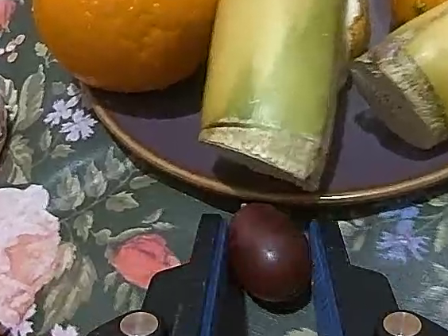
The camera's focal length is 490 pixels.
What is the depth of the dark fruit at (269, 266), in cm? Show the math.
Physical span ≈ 2.4 cm
Edges: (269, 205), (269, 303)
Span in the image = 303 - 205 = 98 px
Depth = focal length · physical span / span in the image = 490 · 2.4 / 98 = 12.0 cm
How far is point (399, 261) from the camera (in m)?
0.121
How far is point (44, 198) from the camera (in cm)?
14.9
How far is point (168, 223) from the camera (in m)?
0.139
